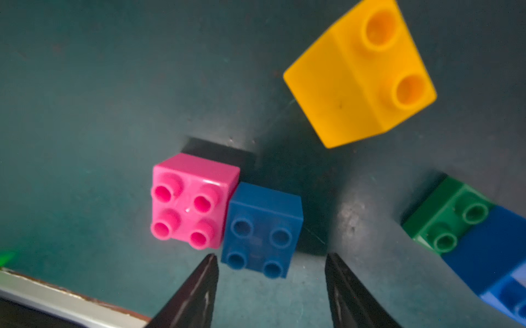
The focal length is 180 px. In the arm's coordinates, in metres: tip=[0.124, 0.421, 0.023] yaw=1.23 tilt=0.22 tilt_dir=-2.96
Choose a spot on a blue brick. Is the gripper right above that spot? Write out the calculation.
Blue brick: at (262, 230)
Spot straight below the gripper: (269, 249)
Gap right in the image ~ -0.001 m
Gap up in the image ~ 0.027 m
Image right, in the arm's axes = (cos(yaw), sin(yaw)) = (cos(1.23), sin(1.23)) = (0.334, 0.942)
Image up, in the arm's axes = (-sin(yaw), cos(yaw)) = (-0.942, 0.334)
Move = gap right * image right + gap up * image up = -0.001 * (0.334, 0.942) + 0.027 * (-0.942, 0.334) = (-0.026, 0.008) m
Goal = tip + move = (0.124, 0.421) + (-0.026, 0.008) = (0.098, 0.429) m
Length of the move = sqrt((-0.026)**2 + 0.008**2) = 0.027 m
Lined up (within 0.02 m)? 0.027 >= 0.02, so no
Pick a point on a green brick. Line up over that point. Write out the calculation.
Green brick: at (449, 224)
Spot straight below the gripper: (269, 249)
Gap right in the image ~ 0.082 m
Gap up in the image ~ 0.027 m
Image right, in the arm's axes = (cos(yaw), sin(yaw)) = (cos(1.23), sin(1.23)) = (0.334, 0.942)
Image up, in the arm's axes = (-sin(yaw), cos(yaw)) = (-0.942, 0.334)
Move = gap right * image right + gap up * image up = 0.082 * (0.334, 0.942) + 0.027 * (-0.942, 0.334) = (0.002, 0.086) m
Goal = tip + move = (0.124, 0.421) + (0.002, 0.086) = (0.126, 0.507) m
Length of the move = sqrt(0.002**2 + 0.086**2) = 0.086 m
Lined up before the move (within 0.02 m)? 0.086 >= 0.02, so no
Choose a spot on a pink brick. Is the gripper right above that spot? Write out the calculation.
Pink brick: at (193, 201)
Spot straight below the gripper: (269, 249)
Gap right in the image ~ -0.029 m
Gap up in the image ~ 0.039 m
Image right, in the arm's axes = (cos(yaw), sin(yaw)) = (cos(1.23), sin(1.23)) = (0.334, 0.942)
Image up, in the arm's axes = (-sin(yaw), cos(yaw)) = (-0.942, 0.334)
Move = gap right * image right + gap up * image up = -0.029 * (0.334, 0.942) + 0.039 * (-0.942, 0.334) = (-0.046, -0.014) m
Goal = tip + move = (0.124, 0.421) + (-0.046, -0.014) = (0.078, 0.407) m
Length of the move = sqrt((-0.046)**2 + (-0.014)**2) = 0.048 m
Lined up (within 0.02 m)? 0.048 >= 0.02, so no
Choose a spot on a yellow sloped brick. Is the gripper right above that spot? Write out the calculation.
Yellow sloped brick: at (359, 76)
Spot straight below the gripper: (269, 249)
Gap right in the image ~ 0.029 m
Gap up in the image ~ 0.081 m
Image right, in the arm's axes = (cos(yaw), sin(yaw)) = (cos(1.23), sin(1.23)) = (0.334, 0.942)
Image up, in the arm's axes = (-sin(yaw), cos(yaw)) = (-0.942, 0.334)
Move = gap right * image right + gap up * image up = 0.029 * (0.334, 0.942) + 0.081 * (-0.942, 0.334) = (-0.067, 0.054) m
Goal = tip + move = (0.124, 0.421) + (-0.067, 0.054) = (0.057, 0.475) m
Length of the move = sqrt((-0.067)**2 + 0.054**2) = 0.086 m
Lined up (within 0.02 m)? 0.086 >= 0.02, so no
